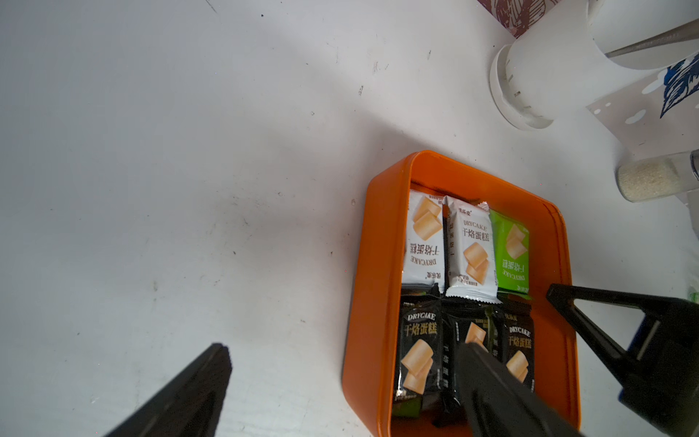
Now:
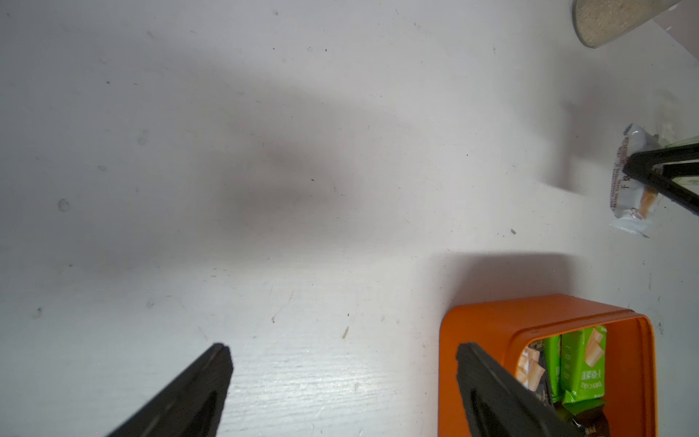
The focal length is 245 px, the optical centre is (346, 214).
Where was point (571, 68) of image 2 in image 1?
[616, 211]
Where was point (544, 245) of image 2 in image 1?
hidden
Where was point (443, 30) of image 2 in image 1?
[537, 166]
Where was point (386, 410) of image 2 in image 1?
hidden
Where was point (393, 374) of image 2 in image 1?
hidden
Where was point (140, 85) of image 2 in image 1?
[395, 154]
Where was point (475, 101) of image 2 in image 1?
hidden
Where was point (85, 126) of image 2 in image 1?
[371, 167]
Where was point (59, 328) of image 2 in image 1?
[338, 267]
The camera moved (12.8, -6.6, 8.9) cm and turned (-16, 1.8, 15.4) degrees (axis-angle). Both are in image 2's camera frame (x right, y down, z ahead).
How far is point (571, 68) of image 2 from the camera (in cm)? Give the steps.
Same point in image 1: (616, 211)
Lens distortion: small, but non-square pixels can throw off triangulation
Estimated depth ~ 28.3 cm
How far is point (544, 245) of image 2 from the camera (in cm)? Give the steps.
Same point in image 1: hidden, so can't triangulate
Estimated depth ~ 25.2 cm
